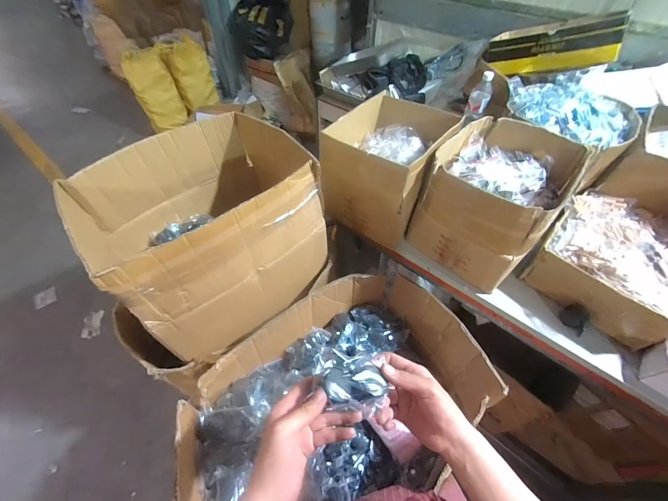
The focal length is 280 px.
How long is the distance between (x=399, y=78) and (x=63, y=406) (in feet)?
6.747

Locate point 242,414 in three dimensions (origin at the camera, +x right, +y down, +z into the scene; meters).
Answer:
(-0.191, 0.342, 0.591)

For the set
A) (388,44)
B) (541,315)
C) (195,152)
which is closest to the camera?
(541,315)

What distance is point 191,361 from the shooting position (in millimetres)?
662

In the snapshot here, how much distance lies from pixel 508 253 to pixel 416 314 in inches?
11.30

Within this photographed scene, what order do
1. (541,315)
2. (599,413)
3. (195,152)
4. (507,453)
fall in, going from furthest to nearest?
(507,453), (599,413), (195,152), (541,315)

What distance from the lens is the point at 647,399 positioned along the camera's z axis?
0.541m

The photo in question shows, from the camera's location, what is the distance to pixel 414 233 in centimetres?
73.5

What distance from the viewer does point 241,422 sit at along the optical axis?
58.2 cm

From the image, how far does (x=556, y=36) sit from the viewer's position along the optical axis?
883 mm

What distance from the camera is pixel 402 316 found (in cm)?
81.9

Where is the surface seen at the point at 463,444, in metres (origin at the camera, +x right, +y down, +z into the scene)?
(0.160, 0.239, 0.350)

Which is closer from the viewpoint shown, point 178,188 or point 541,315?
point 541,315

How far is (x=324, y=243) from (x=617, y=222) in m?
0.682

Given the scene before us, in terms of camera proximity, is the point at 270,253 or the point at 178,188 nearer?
the point at 270,253

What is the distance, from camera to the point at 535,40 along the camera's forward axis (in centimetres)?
92.1

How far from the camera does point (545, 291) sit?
66.4 centimetres

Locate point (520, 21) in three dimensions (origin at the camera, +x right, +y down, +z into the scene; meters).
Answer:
(0.714, -0.874, 1.085)

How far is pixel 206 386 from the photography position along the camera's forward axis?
1.870 ft

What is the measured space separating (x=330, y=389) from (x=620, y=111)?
1.056 meters

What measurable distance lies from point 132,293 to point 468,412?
2.522ft

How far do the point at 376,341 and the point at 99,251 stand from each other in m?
0.742
